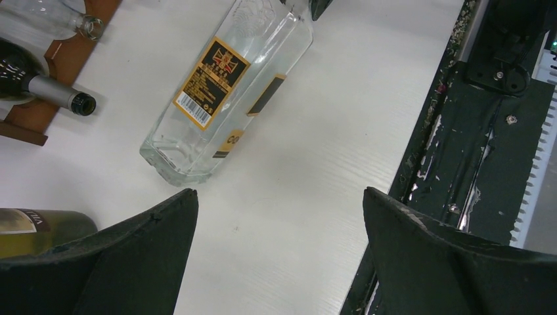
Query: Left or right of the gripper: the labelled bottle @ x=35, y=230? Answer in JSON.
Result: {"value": "left"}
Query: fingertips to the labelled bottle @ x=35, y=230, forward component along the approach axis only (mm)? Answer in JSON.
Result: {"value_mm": 35}
